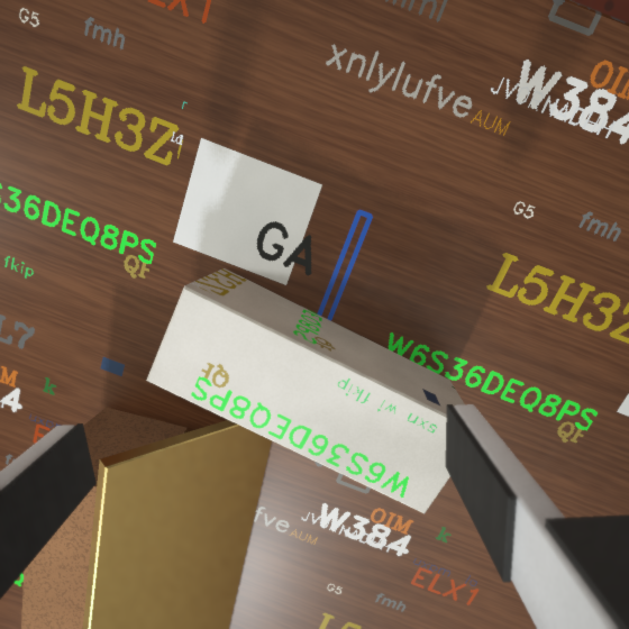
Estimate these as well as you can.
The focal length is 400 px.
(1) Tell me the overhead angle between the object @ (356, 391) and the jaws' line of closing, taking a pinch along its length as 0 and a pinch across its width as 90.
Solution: 30 degrees
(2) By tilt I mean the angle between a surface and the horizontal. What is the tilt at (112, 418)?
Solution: 90 degrees
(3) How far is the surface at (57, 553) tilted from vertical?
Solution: 90 degrees
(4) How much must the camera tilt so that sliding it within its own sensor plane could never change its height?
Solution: 15 degrees
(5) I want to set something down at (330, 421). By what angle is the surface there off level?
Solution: 0 degrees
